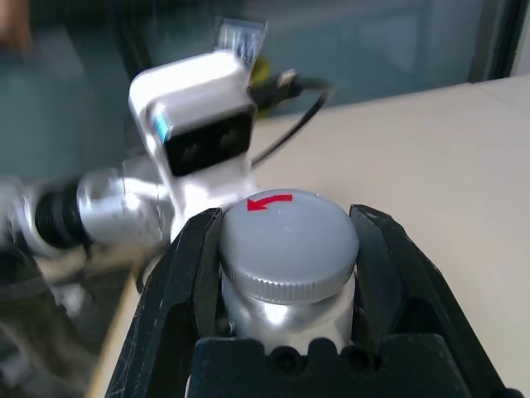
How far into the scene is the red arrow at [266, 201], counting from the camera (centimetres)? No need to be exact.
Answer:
13 cm
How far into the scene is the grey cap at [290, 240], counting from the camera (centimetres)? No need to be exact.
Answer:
11 cm
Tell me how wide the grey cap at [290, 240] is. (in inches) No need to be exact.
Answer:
2 in
